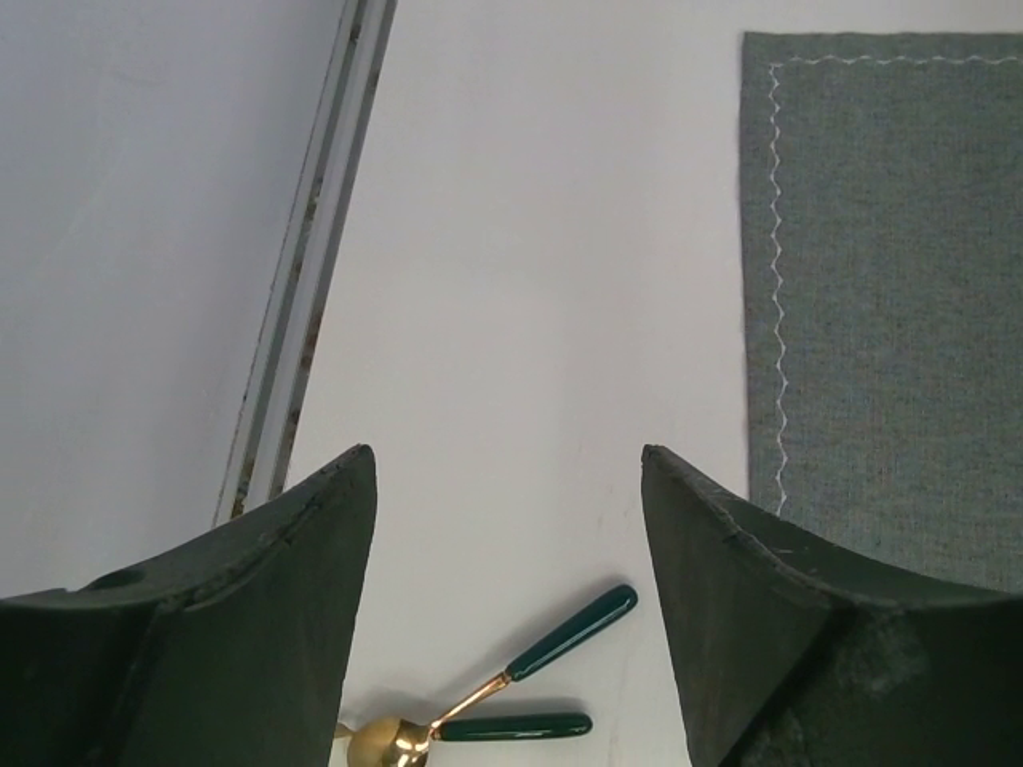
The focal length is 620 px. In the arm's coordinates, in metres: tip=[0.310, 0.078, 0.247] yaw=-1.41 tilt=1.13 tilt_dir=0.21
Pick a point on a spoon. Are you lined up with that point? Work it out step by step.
Spoon: pixel (392, 742)
Where the gripper would land, going straight down: (553, 512)
Error right in the image ~ -0.093 m
Error up in the image ~ -0.127 m
Image right, in the arm's axes = (cos(yaw), sin(yaw)) = (cos(-1.41), sin(-1.41)) = (0.160, -0.987)
Image up, in the arm's axes = (-sin(yaw), cos(yaw)) = (0.987, 0.160)
Move = error right * image right + error up * image up = -0.093 * (0.160, -0.987) + (-0.127) * (0.987, 0.160) = (-0.140, 0.071) m
Target = tip + move = (0.310, 0.078) + (-0.140, 0.071) = (0.170, 0.149) m
Length of the move = sqrt((-0.140)**2 + 0.071**2) = 0.157 m
Lined up (within 0.02 m)? 0.157 >= 0.02, so no
